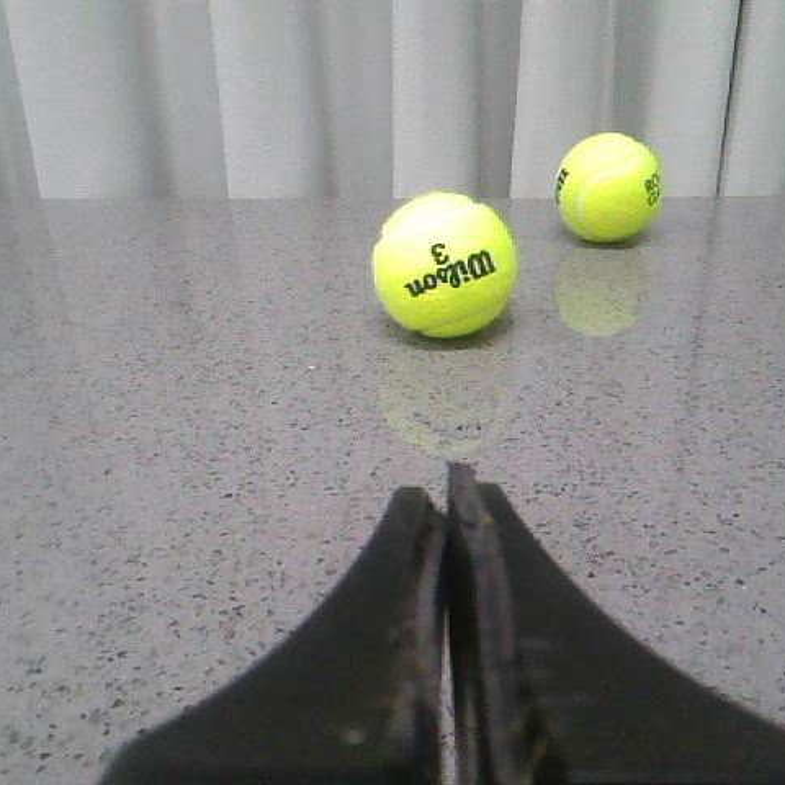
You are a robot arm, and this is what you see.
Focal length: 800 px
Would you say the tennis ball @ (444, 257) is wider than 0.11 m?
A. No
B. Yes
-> A.
